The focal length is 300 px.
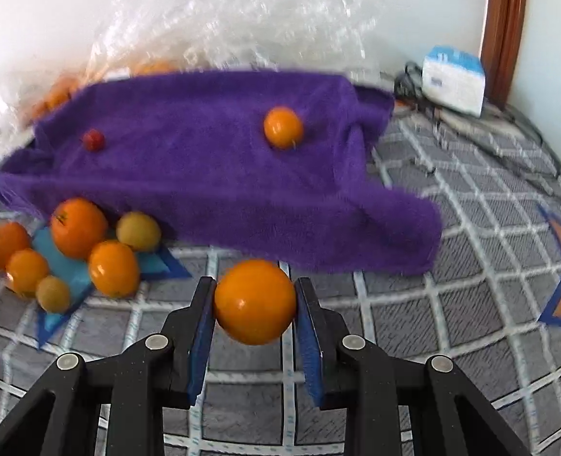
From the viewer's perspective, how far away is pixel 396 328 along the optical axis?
0.143 metres

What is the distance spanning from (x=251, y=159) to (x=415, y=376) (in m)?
0.194

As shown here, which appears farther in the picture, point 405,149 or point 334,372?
point 405,149

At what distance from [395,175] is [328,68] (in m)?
0.216

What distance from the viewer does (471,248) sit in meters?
0.164

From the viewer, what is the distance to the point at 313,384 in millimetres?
74

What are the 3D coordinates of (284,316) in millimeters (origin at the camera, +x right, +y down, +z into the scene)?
(2, 31, 101)

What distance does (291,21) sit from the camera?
0.325 meters

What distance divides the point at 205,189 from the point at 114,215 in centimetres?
7.0

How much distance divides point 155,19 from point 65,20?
202 millimetres

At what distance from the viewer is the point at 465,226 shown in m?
0.174

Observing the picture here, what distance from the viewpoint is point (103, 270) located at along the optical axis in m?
0.144

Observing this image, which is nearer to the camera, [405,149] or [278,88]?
[405,149]

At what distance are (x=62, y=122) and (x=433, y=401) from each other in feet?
1.274

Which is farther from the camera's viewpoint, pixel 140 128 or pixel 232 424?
pixel 140 128

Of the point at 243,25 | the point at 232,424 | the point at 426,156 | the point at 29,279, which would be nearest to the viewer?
the point at 232,424

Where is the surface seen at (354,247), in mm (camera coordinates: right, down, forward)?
(41, 11, 161)

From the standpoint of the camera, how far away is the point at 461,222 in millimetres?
177

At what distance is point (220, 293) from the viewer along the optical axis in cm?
10.2

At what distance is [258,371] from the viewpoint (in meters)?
0.132

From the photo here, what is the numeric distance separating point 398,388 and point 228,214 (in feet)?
0.413

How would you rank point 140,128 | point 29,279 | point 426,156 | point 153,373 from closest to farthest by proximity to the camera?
point 153,373
point 29,279
point 426,156
point 140,128

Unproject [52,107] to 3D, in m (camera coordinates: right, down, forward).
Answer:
(-0.353, -0.184, 0.335)
